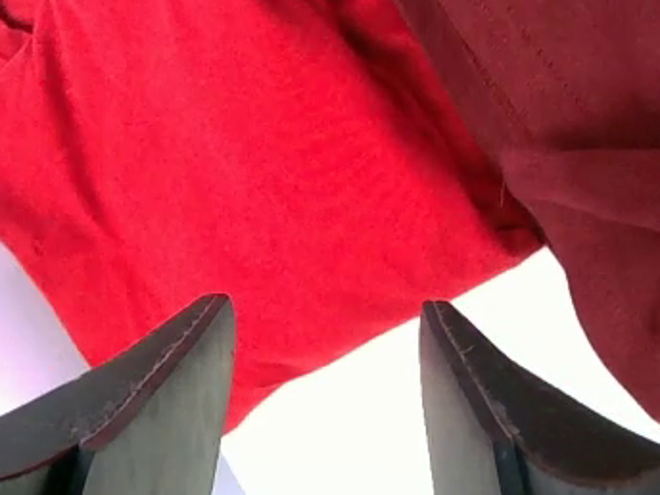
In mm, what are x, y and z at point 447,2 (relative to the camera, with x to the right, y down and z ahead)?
(38, -78, 237)

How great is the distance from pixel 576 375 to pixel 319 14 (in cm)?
15.3

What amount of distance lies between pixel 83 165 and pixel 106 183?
0.016 metres

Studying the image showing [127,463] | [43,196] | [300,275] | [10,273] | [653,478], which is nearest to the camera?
[653,478]

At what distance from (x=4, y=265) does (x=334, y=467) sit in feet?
0.733

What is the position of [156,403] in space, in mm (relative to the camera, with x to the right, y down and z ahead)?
(-22, 20, 97)

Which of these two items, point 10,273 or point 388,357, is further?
point 10,273

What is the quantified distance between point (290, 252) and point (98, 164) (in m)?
0.135

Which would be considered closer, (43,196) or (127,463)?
(127,463)

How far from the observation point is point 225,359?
0.152m

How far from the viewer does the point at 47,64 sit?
0.341 metres

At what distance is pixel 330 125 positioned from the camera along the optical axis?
235mm

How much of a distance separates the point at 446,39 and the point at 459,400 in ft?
0.552

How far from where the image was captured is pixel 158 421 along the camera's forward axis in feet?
0.323

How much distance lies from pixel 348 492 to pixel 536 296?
157 mm

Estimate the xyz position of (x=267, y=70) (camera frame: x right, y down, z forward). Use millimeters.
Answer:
(-20, -57, 238)

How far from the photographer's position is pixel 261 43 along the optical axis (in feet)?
0.773

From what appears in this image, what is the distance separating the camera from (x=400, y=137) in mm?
230

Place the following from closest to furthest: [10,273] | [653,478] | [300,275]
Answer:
[653,478]
[300,275]
[10,273]

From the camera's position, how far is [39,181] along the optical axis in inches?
14.39

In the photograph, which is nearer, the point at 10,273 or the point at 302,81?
the point at 302,81

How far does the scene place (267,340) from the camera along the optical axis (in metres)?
0.295

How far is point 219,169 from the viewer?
27.6 cm
